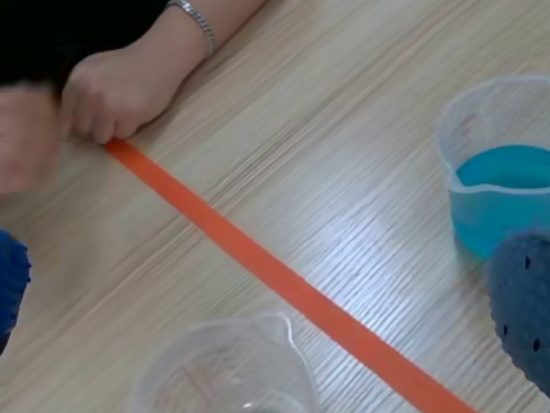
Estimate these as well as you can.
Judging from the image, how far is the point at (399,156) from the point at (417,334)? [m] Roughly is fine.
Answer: Roughly 0.15 metres in a straight line.
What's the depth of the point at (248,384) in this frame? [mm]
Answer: Looks like 350 millimetres.
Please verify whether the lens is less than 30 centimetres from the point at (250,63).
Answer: no
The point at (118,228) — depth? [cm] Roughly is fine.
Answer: 48 centimetres.
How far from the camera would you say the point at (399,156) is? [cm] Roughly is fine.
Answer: Depth: 47 centimetres.
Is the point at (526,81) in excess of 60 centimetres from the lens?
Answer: no
